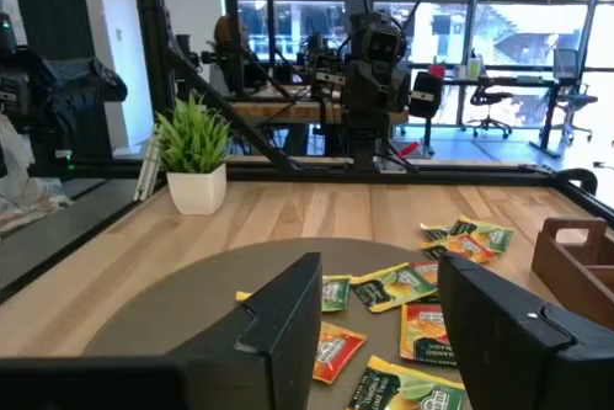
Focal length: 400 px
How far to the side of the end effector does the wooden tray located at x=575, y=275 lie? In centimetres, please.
Close to 20.6 cm right.
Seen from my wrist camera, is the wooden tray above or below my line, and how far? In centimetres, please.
The wooden tray is 14.0 cm down.
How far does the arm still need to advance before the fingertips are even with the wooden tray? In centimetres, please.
Still 24.0 cm.
